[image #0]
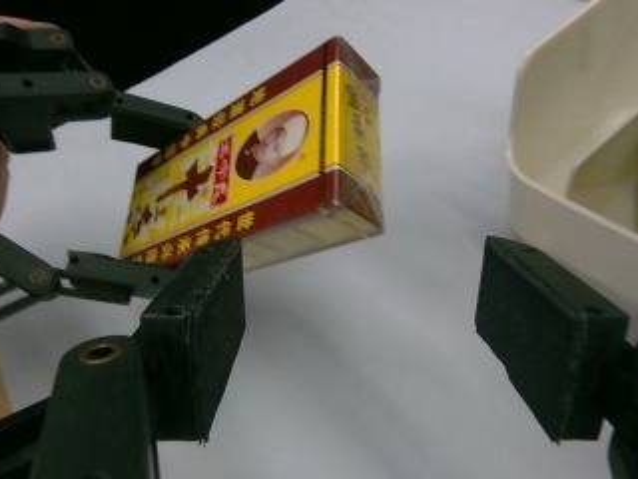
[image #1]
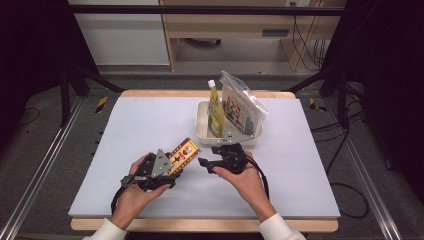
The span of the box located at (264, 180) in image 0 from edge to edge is 0.093 m.
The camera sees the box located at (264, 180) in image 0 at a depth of 0.133 m.
